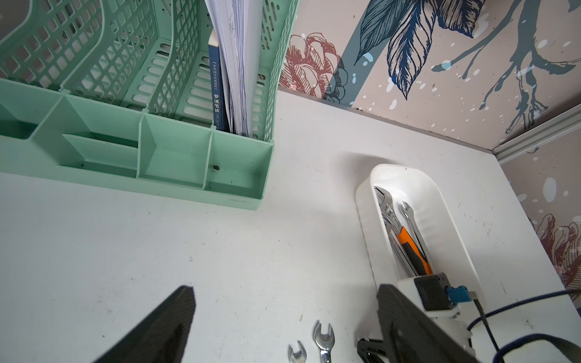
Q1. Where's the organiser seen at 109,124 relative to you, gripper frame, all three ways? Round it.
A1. 23 centimeters to the left, 3 centimeters up, 20 centimeters forward

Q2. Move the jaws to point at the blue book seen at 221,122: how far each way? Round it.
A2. 9 centimeters to the left, 3 centimeters up

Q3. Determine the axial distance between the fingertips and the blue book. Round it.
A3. ~21 centimeters

